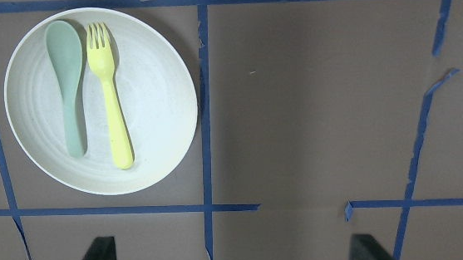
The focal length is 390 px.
How much up or down, in tool terms, separates the jaws' aim from the pale-yellow fork @ (110, 117)? In millimetres, please. up: 19
Give a pixel on the grey-green spoon, and its distance along the optical axis in millimetres. (70, 89), 403 millimeters
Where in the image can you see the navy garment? no navy garment visible
